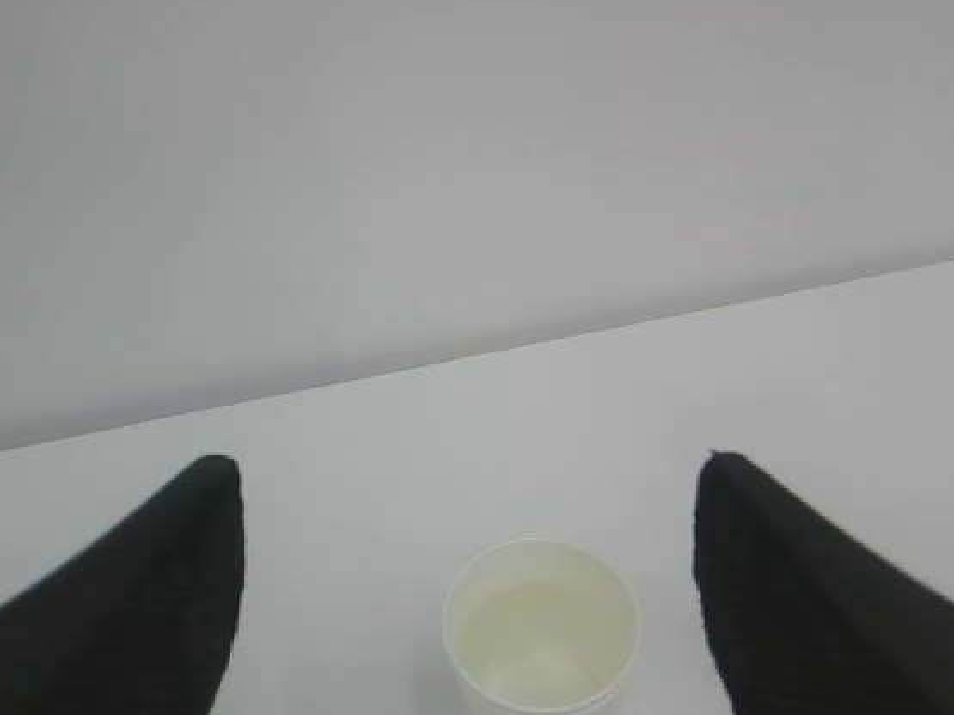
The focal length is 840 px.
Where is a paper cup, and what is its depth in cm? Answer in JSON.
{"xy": [540, 626], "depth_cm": 36.2}
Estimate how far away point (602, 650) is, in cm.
33.6
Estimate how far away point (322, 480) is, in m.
0.500
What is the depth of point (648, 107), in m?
0.531
